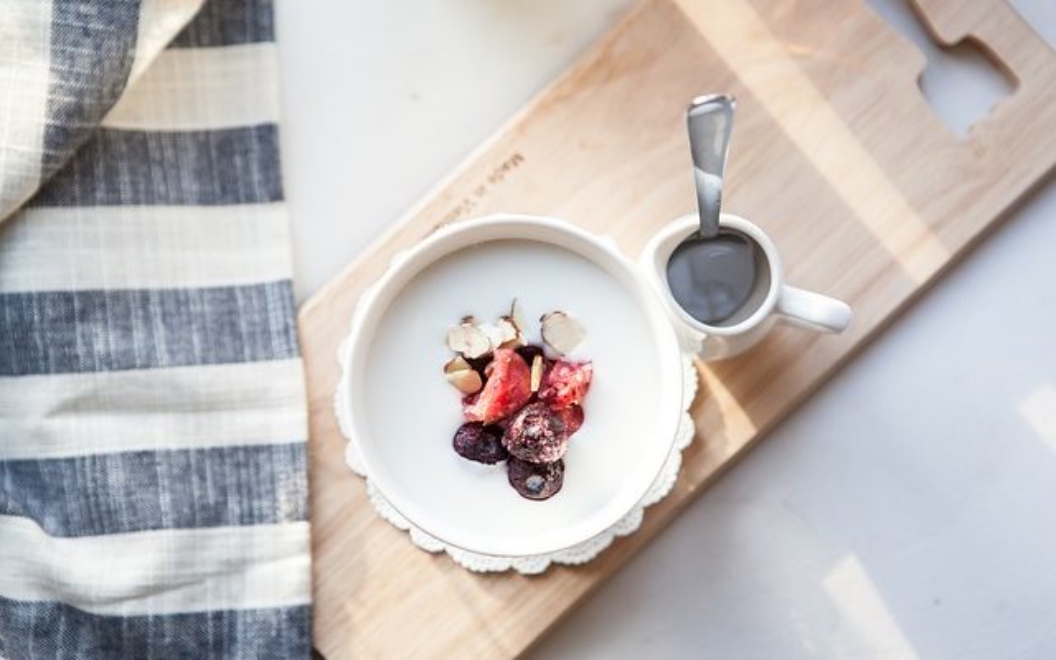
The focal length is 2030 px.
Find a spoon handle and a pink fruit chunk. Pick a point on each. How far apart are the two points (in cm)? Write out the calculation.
Spoon handle: at (710, 154), depth ≈ 82.6 cm
Pink fruit chunk: at (500, 390), depth ≈ 83.3 cm
Offset across the image ≈ 12.9 cm
Depth offset = 83.3 - 82.6 = 0.7 cm
Total distance = √(offset across the image² + depth offset²) = √(12.9² + 0.7²) = 12.9 cm
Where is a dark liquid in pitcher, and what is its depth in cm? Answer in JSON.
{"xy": [716, 279], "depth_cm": 86.0}
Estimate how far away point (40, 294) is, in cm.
90.6
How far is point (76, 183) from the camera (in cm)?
91.2
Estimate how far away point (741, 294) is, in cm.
85.9
